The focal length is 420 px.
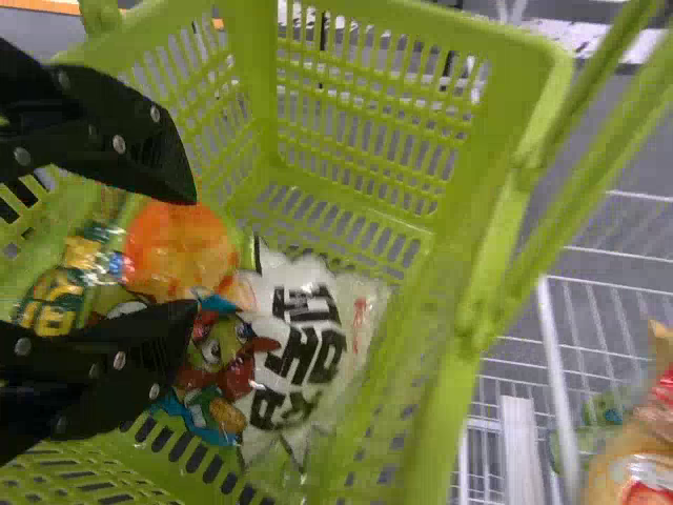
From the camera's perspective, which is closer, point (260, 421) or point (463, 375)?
point (463, 375)

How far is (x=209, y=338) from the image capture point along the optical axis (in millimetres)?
240

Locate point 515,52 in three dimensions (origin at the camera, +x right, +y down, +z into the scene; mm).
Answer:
(106, -120, 249)

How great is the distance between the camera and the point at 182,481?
265 mm

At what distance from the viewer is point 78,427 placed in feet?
0.366

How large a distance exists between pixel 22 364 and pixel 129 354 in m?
0.033

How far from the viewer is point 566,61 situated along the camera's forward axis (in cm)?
23.0

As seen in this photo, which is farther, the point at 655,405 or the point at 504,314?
the point at 655,405

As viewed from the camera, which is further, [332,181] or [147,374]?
[332,181]

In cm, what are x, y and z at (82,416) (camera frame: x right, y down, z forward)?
(-7.1, 4.6, 11.2)

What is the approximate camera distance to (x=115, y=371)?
12.3 cm

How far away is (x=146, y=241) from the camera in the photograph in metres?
0.216

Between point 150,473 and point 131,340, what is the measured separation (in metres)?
0.188

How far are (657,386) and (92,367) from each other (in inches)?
12.64

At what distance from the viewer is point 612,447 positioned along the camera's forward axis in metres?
0.278

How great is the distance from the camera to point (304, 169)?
0.412 metres

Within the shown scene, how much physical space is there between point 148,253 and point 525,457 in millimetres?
549

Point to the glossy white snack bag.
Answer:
(315, 352)

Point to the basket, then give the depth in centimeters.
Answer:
(516, 105), 26.6 centimeters
